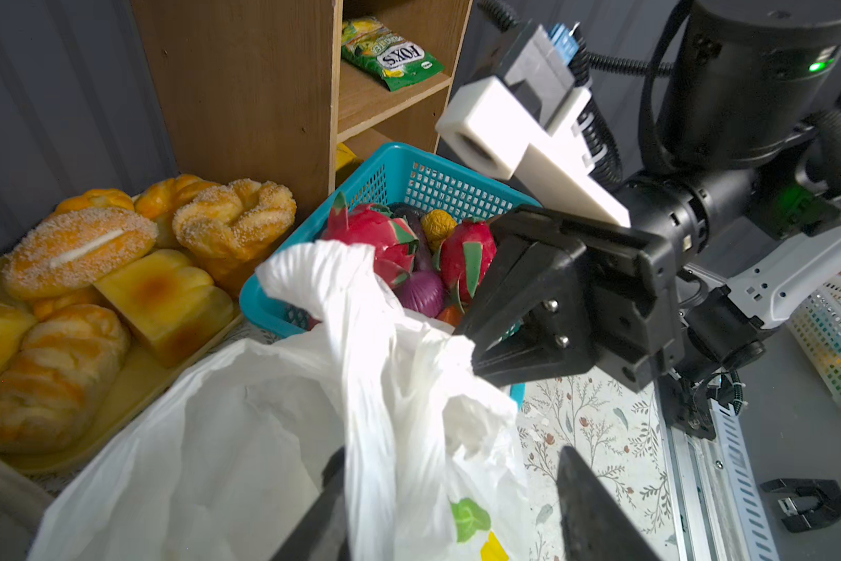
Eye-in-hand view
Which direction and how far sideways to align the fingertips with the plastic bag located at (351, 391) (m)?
0.027 meters left.
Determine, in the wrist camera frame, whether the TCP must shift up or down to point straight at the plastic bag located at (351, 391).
Up.
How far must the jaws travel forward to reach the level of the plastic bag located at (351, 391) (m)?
0.007 meters.
